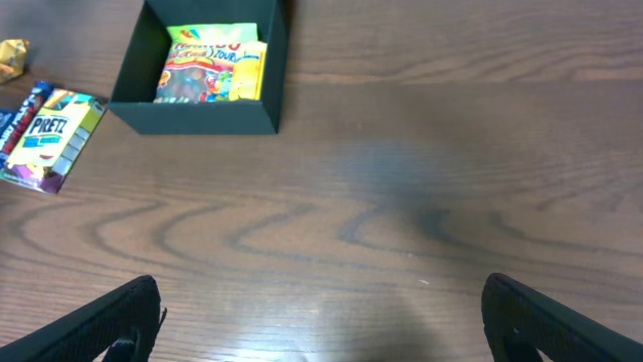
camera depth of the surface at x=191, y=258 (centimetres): 40
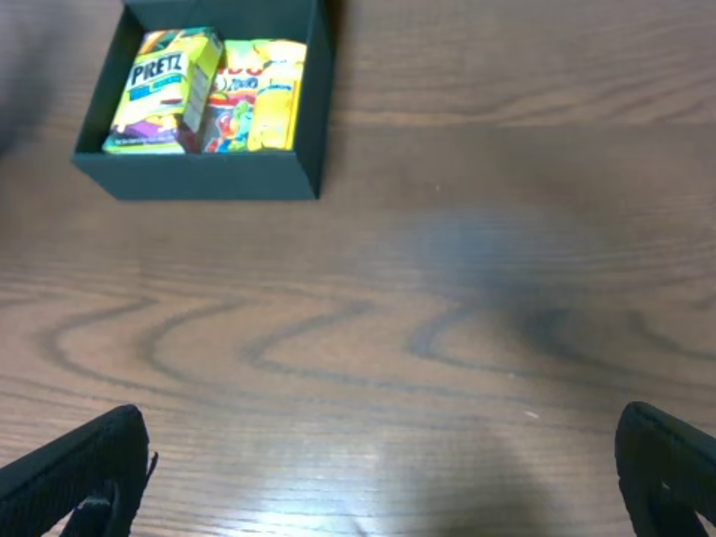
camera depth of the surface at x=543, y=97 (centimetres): 46
